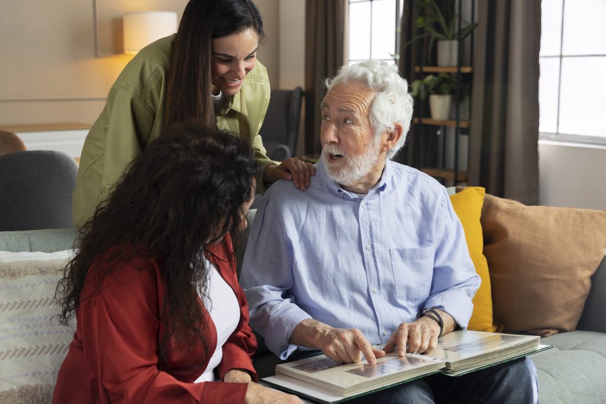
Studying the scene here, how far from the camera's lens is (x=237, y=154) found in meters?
1.28

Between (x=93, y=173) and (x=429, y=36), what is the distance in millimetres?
3427

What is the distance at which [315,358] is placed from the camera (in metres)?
1.69

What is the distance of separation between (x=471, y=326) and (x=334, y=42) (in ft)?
13.6

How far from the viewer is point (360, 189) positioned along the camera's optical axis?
1.97 m

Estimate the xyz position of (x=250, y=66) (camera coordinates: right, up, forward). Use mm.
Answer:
(-155, 397, 1971)

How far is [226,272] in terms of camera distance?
150 centimetres

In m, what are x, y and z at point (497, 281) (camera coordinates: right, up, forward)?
(0.67, -0.27, 2.30)

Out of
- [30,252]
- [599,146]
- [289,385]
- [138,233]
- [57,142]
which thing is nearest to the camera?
[138,233]

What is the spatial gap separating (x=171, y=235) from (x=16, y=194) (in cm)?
173

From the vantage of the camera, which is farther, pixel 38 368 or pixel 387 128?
pixel 387 128

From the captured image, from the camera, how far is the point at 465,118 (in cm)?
462

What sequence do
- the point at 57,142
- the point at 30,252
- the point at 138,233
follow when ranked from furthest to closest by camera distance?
the point at 57,142 > the point at 30,252 > the point at 138,233

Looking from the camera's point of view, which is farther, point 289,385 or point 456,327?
point 456,327

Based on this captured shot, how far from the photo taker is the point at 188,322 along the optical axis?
4.19 feet

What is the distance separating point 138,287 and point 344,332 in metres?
0.57

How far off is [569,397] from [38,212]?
207cm

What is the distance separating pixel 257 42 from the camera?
1962 millimetres

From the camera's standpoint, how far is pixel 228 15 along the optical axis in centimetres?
187

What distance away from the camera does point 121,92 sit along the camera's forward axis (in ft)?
6.24

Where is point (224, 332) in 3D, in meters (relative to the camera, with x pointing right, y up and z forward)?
(-0.17, -0.28, 1.45)

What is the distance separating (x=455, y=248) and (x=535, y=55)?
2.49 m

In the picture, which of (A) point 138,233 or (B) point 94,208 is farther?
(B) point 94,208
